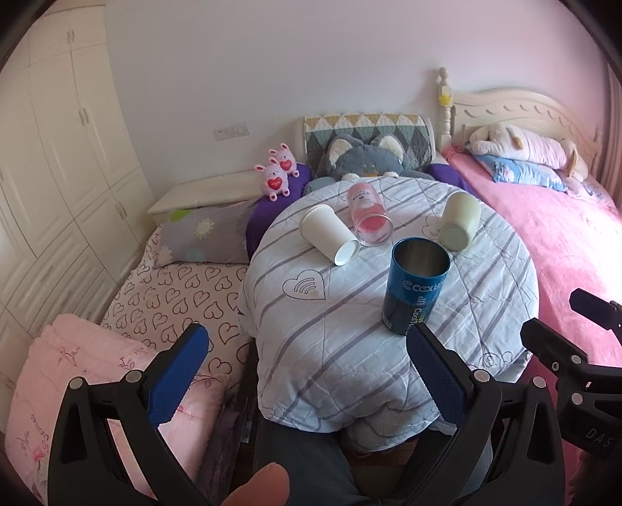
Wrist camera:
Input: Compare the depth of the blue Cooltime can at (420,262) and the white paper cup at (320,225); which is closer to the camera?
Output: blue Cooltime can
Input: Quick check: width of the white paper cup at (320,225), in millimetres?
Output: 58
Input: How long is the white paper cup at (320,225) physically, in millimetres?
Output: 106
Input: Tell me the distance between the camera and the grey cat plush at (350,159). I need it in millimetres.
Output: 1035
